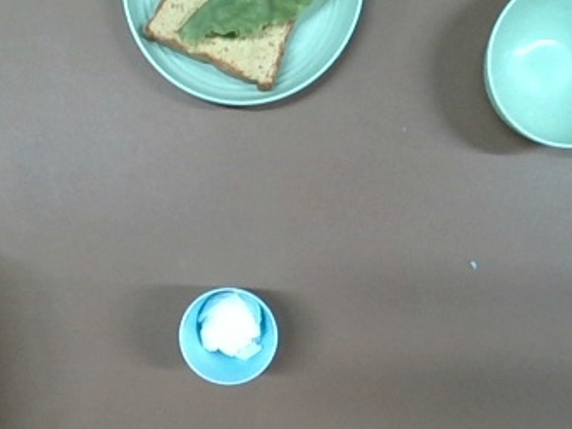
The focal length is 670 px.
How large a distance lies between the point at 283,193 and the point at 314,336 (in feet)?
0.430

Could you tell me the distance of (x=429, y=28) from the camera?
59.8 centimetres

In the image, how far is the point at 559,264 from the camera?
1.996ft

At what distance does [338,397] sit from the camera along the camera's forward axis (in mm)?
601

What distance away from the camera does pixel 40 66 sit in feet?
1.906

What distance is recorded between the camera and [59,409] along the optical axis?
58.8 centimetres

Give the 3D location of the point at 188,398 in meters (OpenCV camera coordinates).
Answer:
(-0.089, 0.169, 0.594)

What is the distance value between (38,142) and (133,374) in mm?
225

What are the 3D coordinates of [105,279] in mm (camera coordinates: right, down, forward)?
(-162, 59, 588)

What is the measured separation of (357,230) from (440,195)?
3.04 inches

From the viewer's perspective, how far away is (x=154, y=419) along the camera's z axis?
1.946 feet

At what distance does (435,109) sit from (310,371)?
0.831ft

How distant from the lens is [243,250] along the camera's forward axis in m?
0.595

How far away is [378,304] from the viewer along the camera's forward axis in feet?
1.973

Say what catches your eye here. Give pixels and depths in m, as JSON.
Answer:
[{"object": "duller grey-blue cup", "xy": [228, 338], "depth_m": 0.557}]
